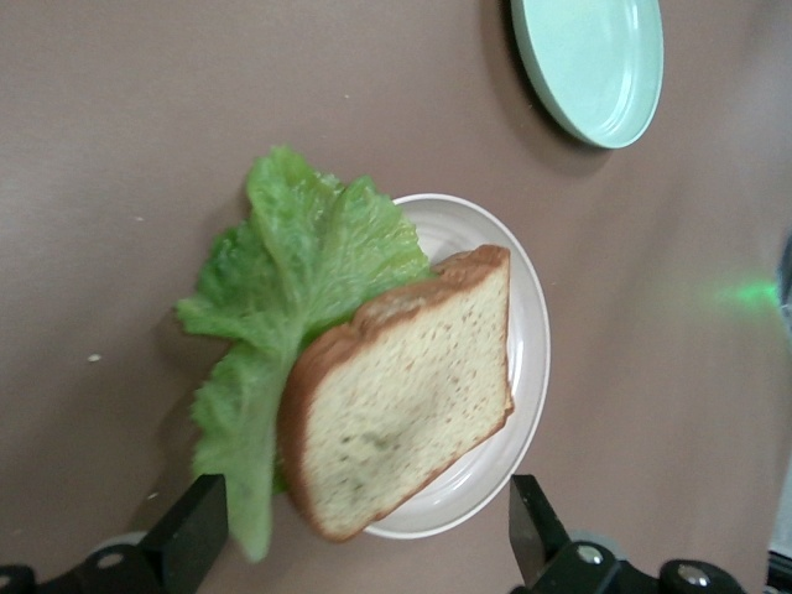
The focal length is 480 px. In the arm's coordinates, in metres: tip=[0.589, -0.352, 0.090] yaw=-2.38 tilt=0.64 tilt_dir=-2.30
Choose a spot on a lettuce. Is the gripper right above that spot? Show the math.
Lettuce: at (319, 246)
Spot straight below the gripper: (316, 451)
Offset right in the picture ≈ 0.021 m
Offset up in the picture ≈ 0.087 m
Picture right, in the arm's axes = (cos(yaw), sin(yaw)) = (cos(-2.38), sin(-2.38)) = (-0.724, -0.690)
Picture up, in the arm's axes = (-sin(yaw), cos(yaw)) = (0.690, -0.724)
Move = offset right × picture right + offset up × picture up = 0.021 × (-0.724, -0.690) + 0.087 × (0.690, -0.724) = (0.045, -0.077) m
Goal = tip + move = (0.589, -0.352) + (0.045, -0.077) = (0.634, -0.429) m
Length of the move = √(0.045² + (-0.077)²) = 0.089 m
Lined up (within 0.02 m)? 0.089 ≥ 0.02, so no
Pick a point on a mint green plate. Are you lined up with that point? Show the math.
Mint green plate: at (589, 52)
Spot straight below the gripper: (316, 451)
Offset right in the picture ≈ 0.285 m
Offset up in the picture ≈ 0.259 m
Picture right, in the arm's axes = (cos(yaw), sin(yaw)) = (cos(-2.38), sin(-2.38)) = (-0.724, -0.690)
Picture up, in the arm's axes = (-sin(yaw), cos(yaw)) = (0.690, -0.724)
Move = offset right × picture right + offset up × picture up = 0.285 × (-0.724, -0.690) + 0.259 × (0.690, -0.724) = (-0.028, -0.384) m
Goal = tip + move = (0.589, -0.352) + (-0.028, -0.384) = (0.561, -0.736) m
Length of the move = √((-0.028)² + (-0.384)²) = 0.385 m
Lined up (within 0.02 m)? 0.385 ≥ 0.02, so no
